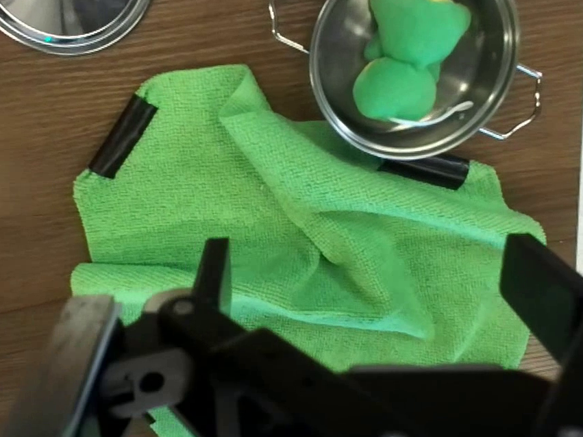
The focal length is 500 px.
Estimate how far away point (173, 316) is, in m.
0.110
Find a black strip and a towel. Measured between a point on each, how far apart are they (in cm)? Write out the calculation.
Black strip: pixel (138, 112), depth ≈ 27.3 cm
Towel: pixel (367, 248), depth ≈ 30.1 cm
Difference in the image plane ≈ 15.0 cm
Depth difference = 30.1 − 27.3 = 2.8 cm
Distance = √(difference in the image plane² + depth difference²) = √(15.0² + 2.8²) = 15.3 cm
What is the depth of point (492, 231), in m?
0.298
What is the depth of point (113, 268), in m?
0.296
